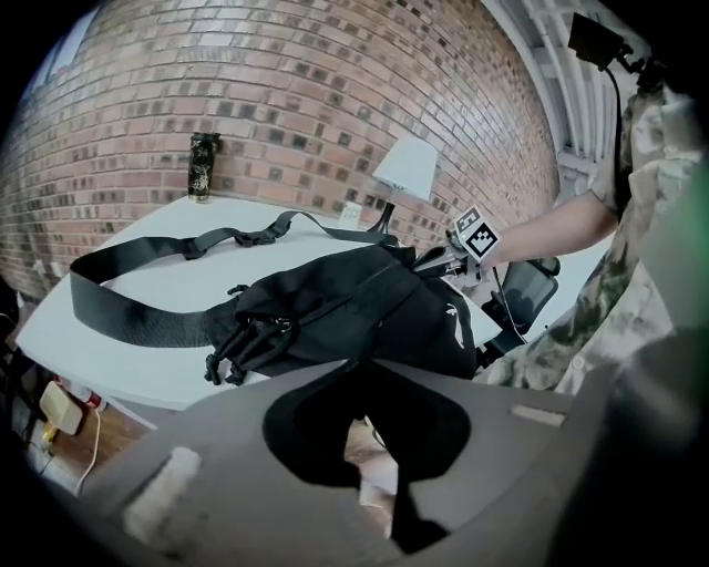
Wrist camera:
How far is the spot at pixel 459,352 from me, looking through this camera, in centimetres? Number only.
16.6
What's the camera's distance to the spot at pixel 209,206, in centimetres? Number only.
34.6
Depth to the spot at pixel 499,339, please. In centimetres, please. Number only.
91.4
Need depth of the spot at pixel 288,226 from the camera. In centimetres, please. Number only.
30.2
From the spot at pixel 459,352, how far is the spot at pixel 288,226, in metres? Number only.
0.341
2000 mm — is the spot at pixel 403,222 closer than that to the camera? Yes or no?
Yes.
